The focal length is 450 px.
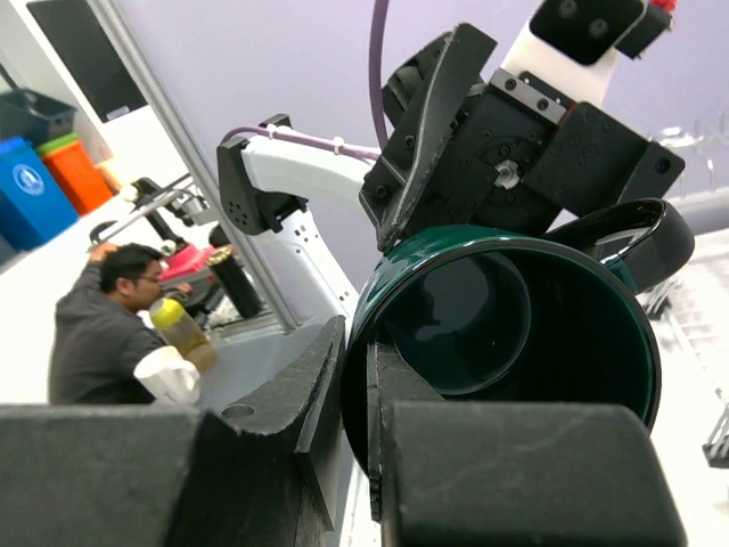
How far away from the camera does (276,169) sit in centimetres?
46.4

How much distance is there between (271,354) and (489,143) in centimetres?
77.4

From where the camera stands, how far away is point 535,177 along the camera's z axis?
24.1cm

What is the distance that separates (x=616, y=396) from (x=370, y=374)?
0.089m

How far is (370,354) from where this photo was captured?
0.356 feet

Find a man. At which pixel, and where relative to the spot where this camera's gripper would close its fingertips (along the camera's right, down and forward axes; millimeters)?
(104, 331), offset (-727, 144, 1060)

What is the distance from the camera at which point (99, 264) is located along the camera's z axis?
1239mm

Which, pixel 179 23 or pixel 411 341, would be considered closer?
pixel 411 341

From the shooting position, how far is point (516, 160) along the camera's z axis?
0.250 metres

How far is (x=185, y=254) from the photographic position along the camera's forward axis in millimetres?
1423

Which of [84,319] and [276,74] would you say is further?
[84,319]

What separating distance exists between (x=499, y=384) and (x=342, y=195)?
27.3cm

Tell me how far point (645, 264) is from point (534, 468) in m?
0.128

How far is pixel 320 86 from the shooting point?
745mm

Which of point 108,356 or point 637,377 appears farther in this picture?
point 108,356

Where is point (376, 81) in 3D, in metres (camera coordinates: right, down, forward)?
(0.002, -0.138, 0.326)

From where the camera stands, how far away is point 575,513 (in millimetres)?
29

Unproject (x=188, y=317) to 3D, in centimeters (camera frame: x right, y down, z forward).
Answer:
(-39.2, 9.7, 94.8)
